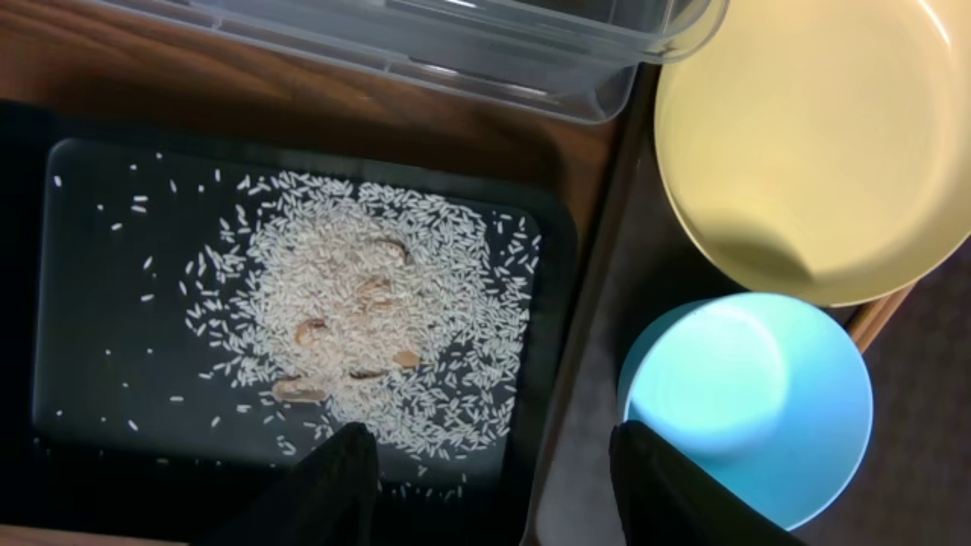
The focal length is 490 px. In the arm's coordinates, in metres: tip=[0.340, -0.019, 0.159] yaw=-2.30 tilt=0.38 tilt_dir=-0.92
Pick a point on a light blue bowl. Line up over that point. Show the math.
Light blue bowl: pixel (747, 379)
Spot straight below the gripper: (463, 310)
Offset right in the picture ~ 0.156 m
Offset up in the picture ~ -0.039 m
Picture right, in the arm's axes = (cos(yaw), sin(yaw)) = (cos(-2.30), sin(-2.30)) = (-0.666, -0.746)
Picture up, in the arm's axes = (-sin(yaw), cos(yaw)) = (0.746, -0.666)
Move = offset right * picture right + offset up * picture up = 0.156 * (-0.666, -0.746) + (-0.039) * (0.746, -0.666) = (-0.133, -0.090) m
Target = tip + move = (0.340, -0.019) + (-0.133, -0.090) = (0.207, -0.109) m
Length of the move = sqrt((-0.133)**2 + (-0.090)**2) = 0.161 m
Lined up before moving (within 0.02 m)? 0.161 >= 0.02, so no
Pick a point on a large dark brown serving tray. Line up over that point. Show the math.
Large dark brown serving tray: pixel (85, 480)
Spot straight below the gripper: (463, 310)
Offset right in the picture ~ -0.196 m
Offset up in the picture ~ -0.091 m
Picture right, in the arm's axes = (cos(yaw), sin(yaw)) = (cos(-2.30), sin(-2.30)) = (-0.666, -0.746)
Picture up, in the arm's axes = (-sin(yaw), cos(yaw)) = (0.746, -0.666)
Move = offset right * picture right + offset up * picture up = -0.196 * (-0.666, -0.746) + (-0.091) * (0.746, -0.666) = (0.063, 0.207) m
Target = tip + move = (0.340, -0.019) + (0.063, 0.207) = (0.403, 0.188) m
Length of the move = sqrt(0.063**2 + 0.207**2) = 0.216 m
Lined up before moving (within 0.02 m)? 0.216 >= 0.02, so no
